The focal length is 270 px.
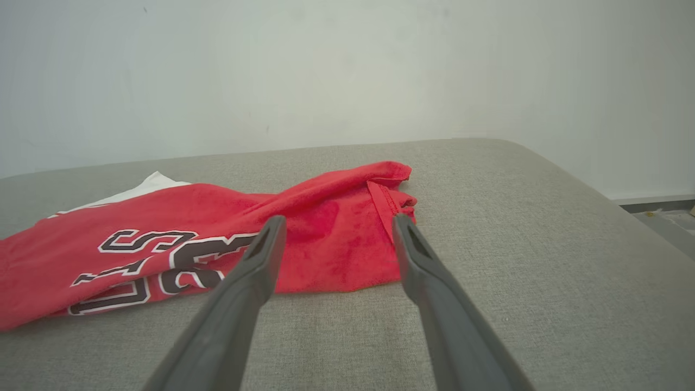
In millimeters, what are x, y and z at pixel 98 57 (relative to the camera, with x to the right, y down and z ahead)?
(-490, -306, 500)

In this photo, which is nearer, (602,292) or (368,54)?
(602,292)

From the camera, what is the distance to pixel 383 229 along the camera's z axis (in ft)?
0.739

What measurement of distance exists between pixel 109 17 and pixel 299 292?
642 millimetres

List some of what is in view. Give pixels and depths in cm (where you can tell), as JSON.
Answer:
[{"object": "garment", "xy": [206, 244], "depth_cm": 18.9}, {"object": "floor", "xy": [662, 218]}]

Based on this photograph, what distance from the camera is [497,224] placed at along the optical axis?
0.259 meters

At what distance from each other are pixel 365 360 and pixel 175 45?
629mm

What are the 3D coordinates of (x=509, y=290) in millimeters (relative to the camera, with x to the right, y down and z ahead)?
(123, 58, 201)

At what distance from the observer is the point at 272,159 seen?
0.408 meters

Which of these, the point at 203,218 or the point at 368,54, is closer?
the point at 203,218

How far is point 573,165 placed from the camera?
2.204 feet

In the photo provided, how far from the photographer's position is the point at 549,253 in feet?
0.749

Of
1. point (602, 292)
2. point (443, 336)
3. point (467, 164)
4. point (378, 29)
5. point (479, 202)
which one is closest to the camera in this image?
point (443, 336)

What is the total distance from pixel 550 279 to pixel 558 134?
594mm

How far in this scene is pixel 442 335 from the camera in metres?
0.064

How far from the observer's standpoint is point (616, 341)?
0.168m

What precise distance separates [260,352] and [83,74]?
69.6 cm

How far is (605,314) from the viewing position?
0.600 ft
